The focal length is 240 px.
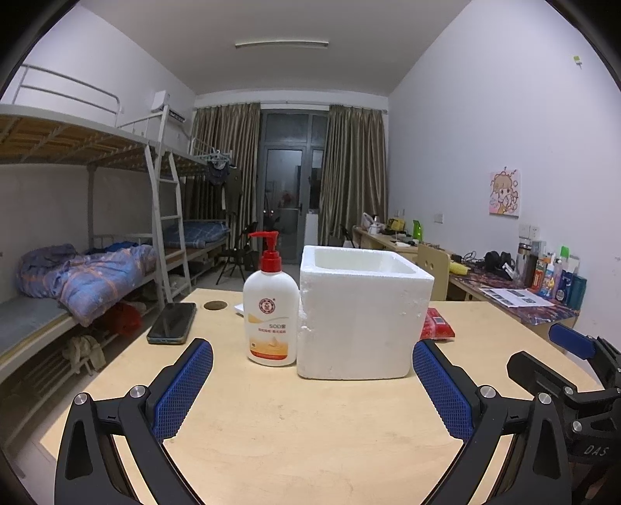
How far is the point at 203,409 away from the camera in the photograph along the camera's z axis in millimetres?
235

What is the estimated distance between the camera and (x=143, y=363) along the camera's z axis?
287mm

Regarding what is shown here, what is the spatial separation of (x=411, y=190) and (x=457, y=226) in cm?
113.7

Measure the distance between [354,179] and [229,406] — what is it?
3.751m

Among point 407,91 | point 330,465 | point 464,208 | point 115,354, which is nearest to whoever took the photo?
point 330,465

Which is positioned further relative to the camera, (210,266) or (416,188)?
(210,266)

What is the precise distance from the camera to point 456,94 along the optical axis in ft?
4.668

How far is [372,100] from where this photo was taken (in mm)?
3234

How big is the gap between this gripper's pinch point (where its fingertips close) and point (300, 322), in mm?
169

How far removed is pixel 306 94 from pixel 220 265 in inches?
124.47

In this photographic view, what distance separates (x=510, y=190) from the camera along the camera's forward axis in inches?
41.72

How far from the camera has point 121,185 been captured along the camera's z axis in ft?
6.544

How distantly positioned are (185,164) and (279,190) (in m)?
1.741

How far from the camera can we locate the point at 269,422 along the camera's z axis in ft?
0.767

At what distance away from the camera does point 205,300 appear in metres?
0.551

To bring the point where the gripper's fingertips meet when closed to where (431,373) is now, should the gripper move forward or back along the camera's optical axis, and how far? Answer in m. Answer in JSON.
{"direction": "back", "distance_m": 0.046}

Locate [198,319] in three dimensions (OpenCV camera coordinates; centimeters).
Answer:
(-24.0, 10.3, 45.9)

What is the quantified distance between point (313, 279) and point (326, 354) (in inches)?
4.22

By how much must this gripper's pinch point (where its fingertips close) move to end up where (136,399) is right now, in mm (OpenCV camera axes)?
(-60, 9, -74)

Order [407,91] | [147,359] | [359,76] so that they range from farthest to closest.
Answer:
[359,76]
[407,91]
[147,359]

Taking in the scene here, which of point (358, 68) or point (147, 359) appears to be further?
point (358, 68)

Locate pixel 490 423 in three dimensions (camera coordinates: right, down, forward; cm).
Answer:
(5.5, 4.7, 4.6)

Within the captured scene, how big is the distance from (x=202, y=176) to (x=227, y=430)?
404.4 centimetres

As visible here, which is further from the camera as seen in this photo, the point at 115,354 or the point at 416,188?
the point at 416,188

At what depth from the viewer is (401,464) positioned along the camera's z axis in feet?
0.568

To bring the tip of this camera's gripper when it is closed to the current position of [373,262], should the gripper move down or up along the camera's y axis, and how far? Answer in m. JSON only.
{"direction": "up", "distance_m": 0.050}

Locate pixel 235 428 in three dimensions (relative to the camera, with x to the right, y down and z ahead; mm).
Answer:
(-86, 177, 216)
